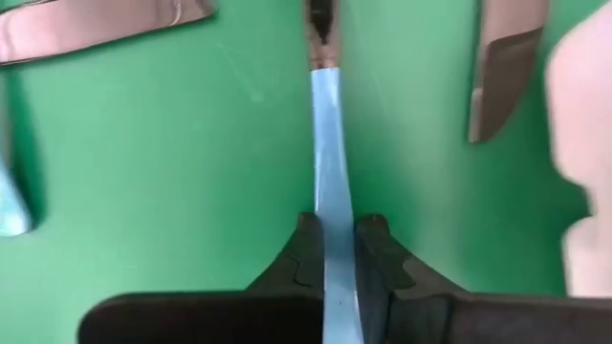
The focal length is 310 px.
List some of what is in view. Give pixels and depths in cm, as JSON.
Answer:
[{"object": "light-blue utensil handle", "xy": [333, 229], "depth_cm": 9.4}]

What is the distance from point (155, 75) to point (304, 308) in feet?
0.272

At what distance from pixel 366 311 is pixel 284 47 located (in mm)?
73

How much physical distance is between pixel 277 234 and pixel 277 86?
0.045 meters

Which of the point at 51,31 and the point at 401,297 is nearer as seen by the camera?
the point at 401,297

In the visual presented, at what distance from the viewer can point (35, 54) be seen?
0.298ft

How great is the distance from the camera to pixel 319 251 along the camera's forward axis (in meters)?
0.075

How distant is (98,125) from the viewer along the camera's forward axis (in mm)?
94

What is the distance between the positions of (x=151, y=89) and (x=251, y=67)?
3.1 centimetres

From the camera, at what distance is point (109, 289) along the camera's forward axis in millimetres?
105

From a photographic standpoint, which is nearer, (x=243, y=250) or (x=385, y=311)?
(x=385, y=311)

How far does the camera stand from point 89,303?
10.8 centimetres

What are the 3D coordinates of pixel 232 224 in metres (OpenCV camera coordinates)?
(-0.023, 0.016, 0.096)

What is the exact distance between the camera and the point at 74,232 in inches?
4.05

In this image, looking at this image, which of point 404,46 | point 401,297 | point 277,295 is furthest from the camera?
point 404,46

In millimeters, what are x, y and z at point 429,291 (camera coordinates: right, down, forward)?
(23, 22, 58)

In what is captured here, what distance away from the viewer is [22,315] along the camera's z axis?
0.361ft

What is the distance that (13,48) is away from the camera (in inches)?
3.55
